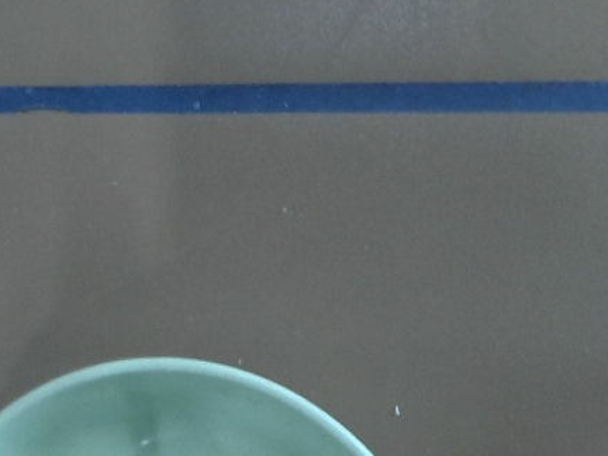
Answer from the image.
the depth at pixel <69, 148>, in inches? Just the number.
8.6
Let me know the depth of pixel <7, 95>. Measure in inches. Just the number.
8.8
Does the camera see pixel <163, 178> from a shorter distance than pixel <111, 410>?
no
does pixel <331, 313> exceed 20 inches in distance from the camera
no
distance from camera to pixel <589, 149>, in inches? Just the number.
8.3
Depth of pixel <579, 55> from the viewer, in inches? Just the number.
8.4
